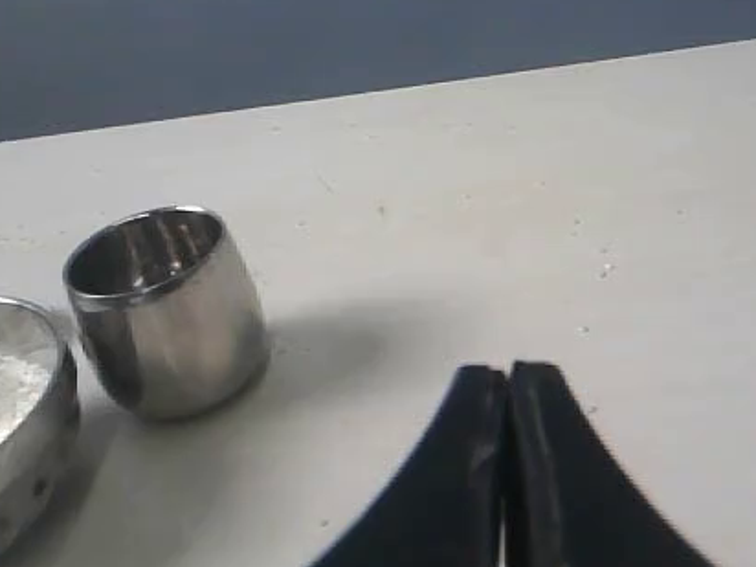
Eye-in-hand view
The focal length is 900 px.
Depth-wise, along the approach, the small steel cup at pixel (169, 312) lies in front of the fingers by 22.7 centimetres.
To line up with the small steel cup at pixel (169, 312), the gripper must shift left.
